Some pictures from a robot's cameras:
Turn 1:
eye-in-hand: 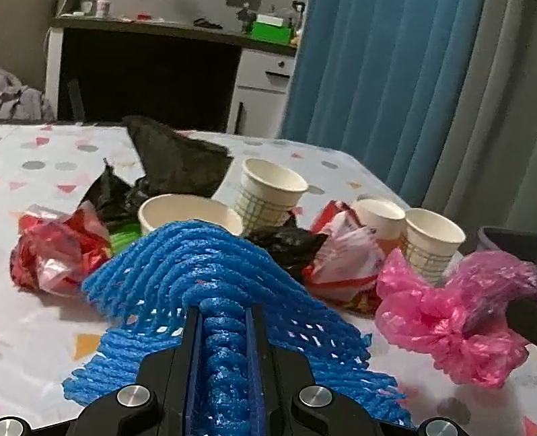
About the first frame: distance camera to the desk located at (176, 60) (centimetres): 156
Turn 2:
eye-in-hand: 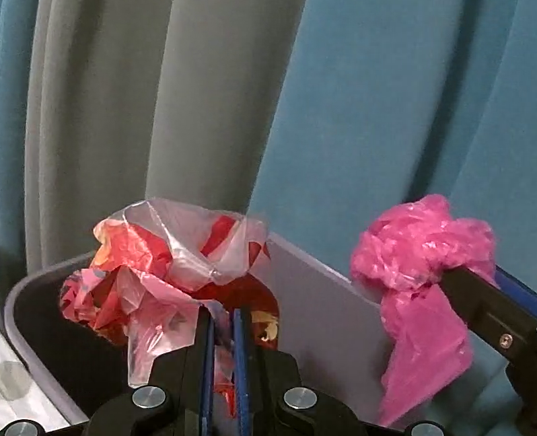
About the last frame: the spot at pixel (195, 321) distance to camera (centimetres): 11
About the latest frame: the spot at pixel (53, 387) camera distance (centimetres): 16
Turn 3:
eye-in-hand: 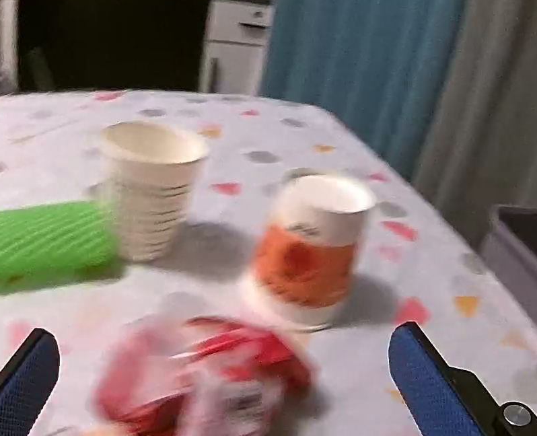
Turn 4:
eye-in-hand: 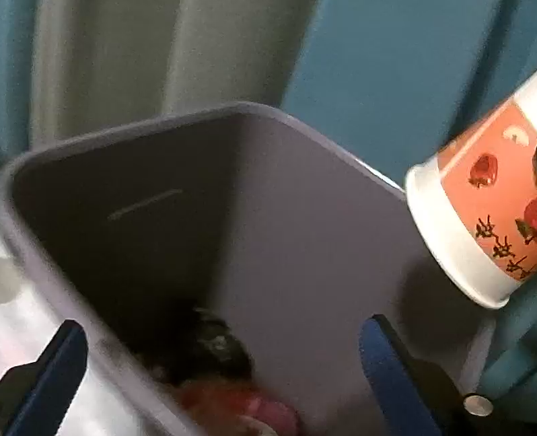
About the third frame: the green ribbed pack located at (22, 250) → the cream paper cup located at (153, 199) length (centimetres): 9
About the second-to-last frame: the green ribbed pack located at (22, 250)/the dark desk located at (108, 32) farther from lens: dark desk
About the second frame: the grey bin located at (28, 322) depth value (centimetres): 21
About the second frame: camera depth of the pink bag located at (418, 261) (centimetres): 14
